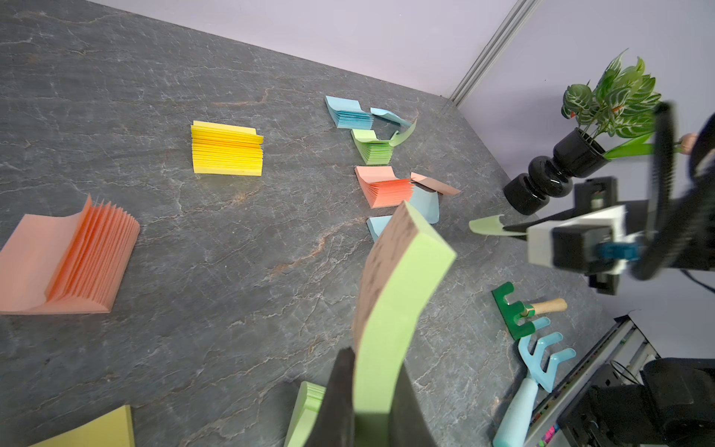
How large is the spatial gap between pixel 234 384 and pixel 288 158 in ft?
0.893

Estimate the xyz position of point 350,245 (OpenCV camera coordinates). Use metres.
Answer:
(-0.014, 0.031, 0.340)

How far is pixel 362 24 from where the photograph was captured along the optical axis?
0.569 metres

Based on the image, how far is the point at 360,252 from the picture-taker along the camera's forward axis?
340mm

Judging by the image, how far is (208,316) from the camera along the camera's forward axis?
23.0cm

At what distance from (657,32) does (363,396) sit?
2.698ft

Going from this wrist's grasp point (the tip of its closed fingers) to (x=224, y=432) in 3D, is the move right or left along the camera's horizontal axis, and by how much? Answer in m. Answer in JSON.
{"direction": "left", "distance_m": 0.106}

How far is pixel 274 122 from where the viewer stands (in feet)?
1.332

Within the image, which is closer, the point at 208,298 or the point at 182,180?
the point at 208,298

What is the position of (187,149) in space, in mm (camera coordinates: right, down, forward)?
(-217, -83, 313)

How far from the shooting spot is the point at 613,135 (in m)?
0.448

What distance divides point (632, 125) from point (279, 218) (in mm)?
600

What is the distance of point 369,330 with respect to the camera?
0.065 meters

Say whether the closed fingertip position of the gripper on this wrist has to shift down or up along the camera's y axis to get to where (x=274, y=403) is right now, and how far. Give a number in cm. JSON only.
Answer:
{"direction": "down", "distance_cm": 9.7}

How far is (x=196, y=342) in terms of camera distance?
217 mm

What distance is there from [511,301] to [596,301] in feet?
0.914

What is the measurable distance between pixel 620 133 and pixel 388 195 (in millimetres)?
428

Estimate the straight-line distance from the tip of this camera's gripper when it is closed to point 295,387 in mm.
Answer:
173

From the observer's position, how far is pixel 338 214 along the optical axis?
361 millimetres

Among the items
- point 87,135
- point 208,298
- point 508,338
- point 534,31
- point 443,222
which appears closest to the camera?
point 208,298

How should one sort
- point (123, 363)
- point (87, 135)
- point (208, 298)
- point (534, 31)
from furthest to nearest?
point (534, 31) → point (87, 135) → point (208, 298) → point (123, 363)

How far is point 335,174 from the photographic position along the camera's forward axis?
0.402 meters

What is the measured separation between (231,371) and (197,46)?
48.0 centimetres

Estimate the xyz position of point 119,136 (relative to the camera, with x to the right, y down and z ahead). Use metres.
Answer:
(-0.275, -0.089, 0.286)

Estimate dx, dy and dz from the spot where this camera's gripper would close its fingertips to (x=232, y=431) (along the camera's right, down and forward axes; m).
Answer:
(-0.101, 0.105, 0.102)

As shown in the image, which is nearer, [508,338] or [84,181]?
[84,181]

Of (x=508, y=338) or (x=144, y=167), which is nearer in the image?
(x=144, y=167)
